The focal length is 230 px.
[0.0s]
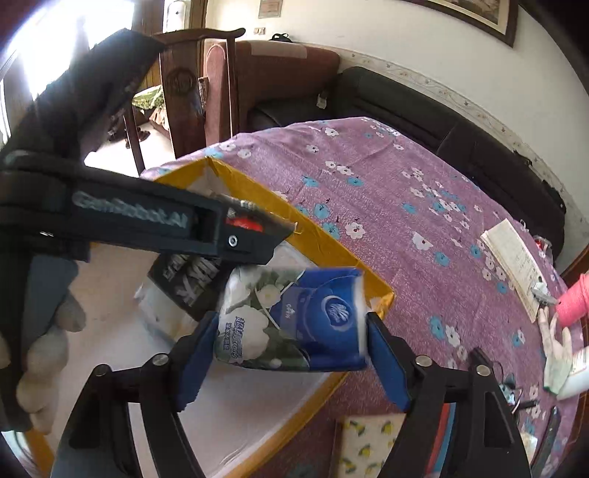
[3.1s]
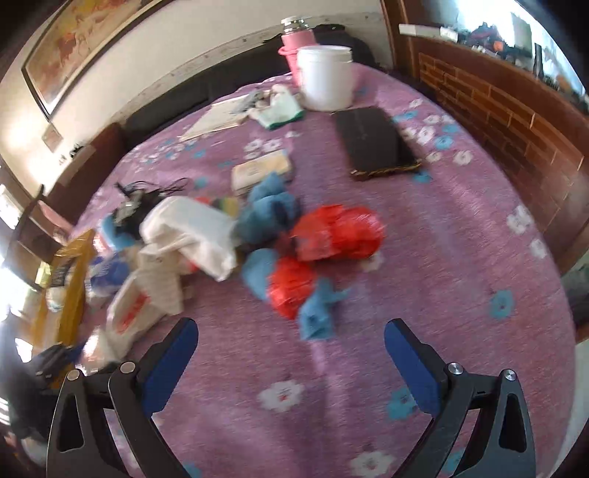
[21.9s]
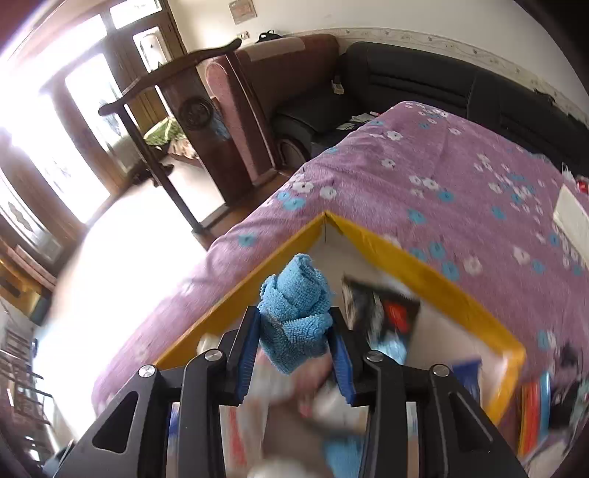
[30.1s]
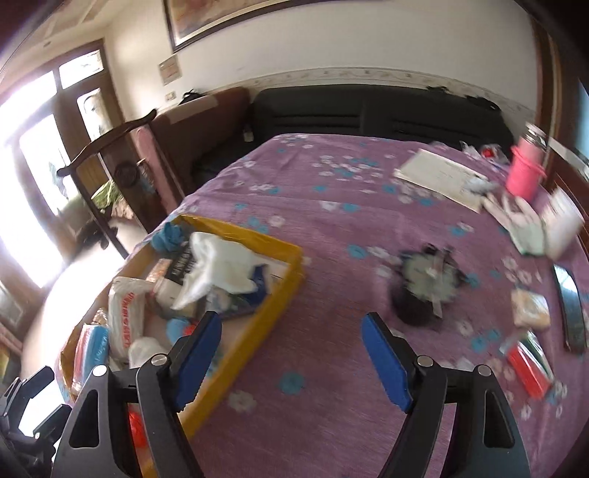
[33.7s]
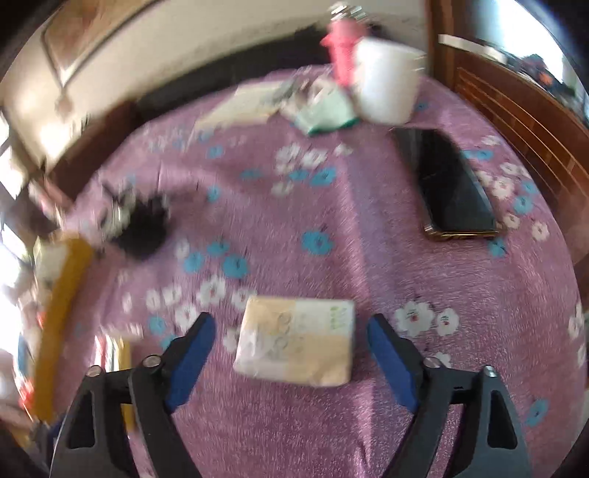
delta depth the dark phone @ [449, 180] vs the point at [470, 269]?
0.036 meters
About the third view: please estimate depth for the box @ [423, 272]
0.156 meters
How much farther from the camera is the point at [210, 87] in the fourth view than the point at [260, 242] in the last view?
1.381 meters
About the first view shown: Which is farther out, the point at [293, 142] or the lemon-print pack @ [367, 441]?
The point at [293, 142]
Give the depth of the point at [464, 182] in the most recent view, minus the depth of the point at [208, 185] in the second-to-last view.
-0.312 meters
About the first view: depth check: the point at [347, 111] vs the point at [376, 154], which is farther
The point at [347, 111]
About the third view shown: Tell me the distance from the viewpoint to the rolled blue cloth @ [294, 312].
0.112 meters
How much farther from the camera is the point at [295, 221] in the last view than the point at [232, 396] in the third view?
0.125 meters
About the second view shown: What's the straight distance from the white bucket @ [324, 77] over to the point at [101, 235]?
0.394 meters
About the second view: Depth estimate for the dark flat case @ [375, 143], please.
0.223 meters
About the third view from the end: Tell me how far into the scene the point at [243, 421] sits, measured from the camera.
0.119 meters
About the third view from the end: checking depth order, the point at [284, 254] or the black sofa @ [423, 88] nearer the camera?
The point at [284, 254]
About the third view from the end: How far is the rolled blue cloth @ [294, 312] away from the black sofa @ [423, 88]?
1.411 meters
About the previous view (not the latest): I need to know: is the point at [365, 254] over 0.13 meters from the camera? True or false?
True
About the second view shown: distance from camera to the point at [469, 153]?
0.163 meters
